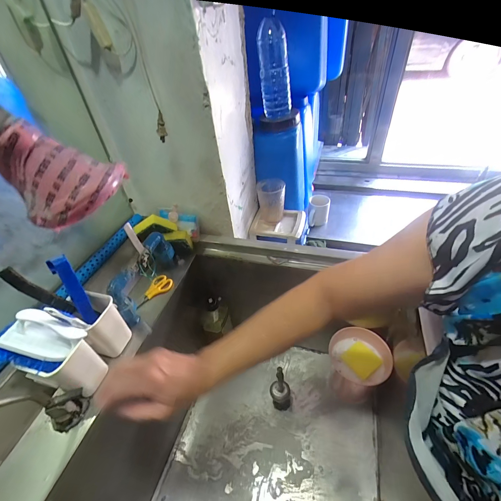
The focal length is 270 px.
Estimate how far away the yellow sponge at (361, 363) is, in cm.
68.8
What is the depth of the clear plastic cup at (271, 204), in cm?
85.5
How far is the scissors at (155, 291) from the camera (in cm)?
60.6
